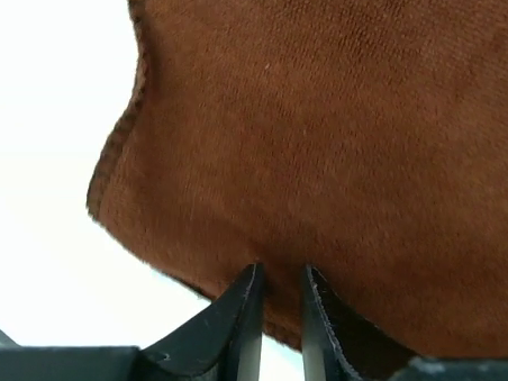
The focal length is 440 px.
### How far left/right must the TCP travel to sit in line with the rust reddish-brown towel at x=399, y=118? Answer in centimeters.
3 cm to the right

